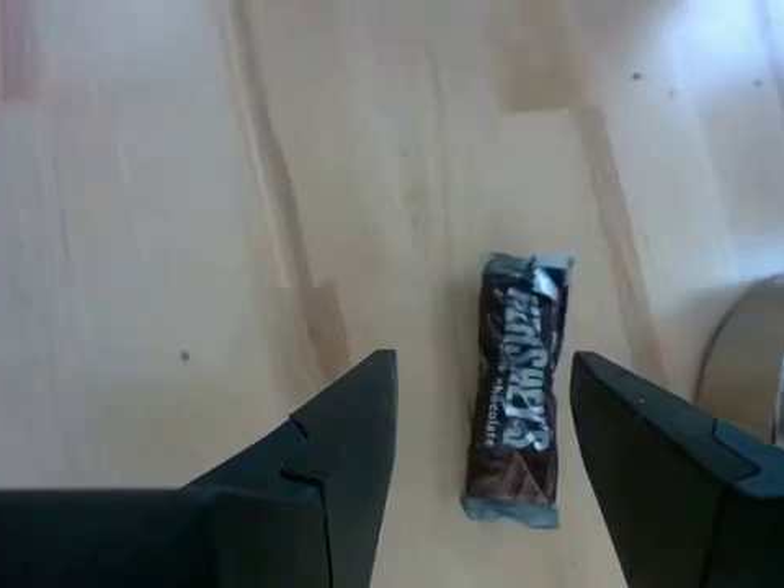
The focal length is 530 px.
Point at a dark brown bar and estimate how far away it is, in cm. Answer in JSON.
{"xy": [521, 387], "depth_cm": 15.9}
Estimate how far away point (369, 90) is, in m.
0.172
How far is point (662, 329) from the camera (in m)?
0.193
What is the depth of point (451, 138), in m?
0.178
